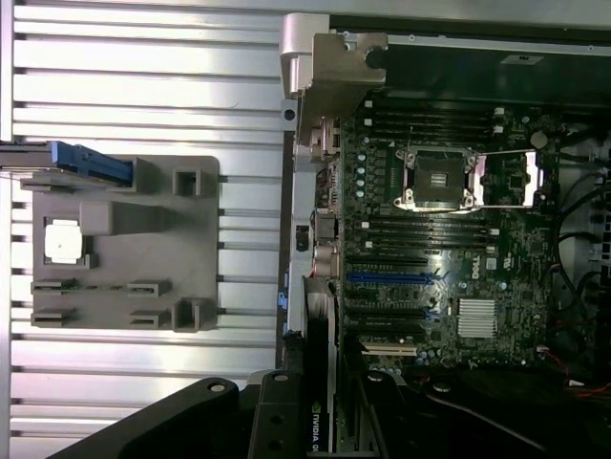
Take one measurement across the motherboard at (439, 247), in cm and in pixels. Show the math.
True size ≈ 30.1 cm
Edge pixels: (432, 365), (448, 104)
Apparent size = √((448 − 432)² + (365 − 104)²) = 261 px
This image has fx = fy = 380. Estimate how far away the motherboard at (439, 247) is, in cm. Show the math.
Depth = focal length × true size ÷ apparent size = 380 × 30.1 ÷ 261 = 43.8 cm
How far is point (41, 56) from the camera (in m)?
0.442
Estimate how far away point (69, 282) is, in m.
0.432
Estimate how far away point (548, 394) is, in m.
0.369
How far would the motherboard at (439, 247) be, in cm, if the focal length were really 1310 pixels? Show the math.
Depth = focal length × true size ÷ apparent size = 1310 × 30.1 ÷ 261 = 151.1 cm
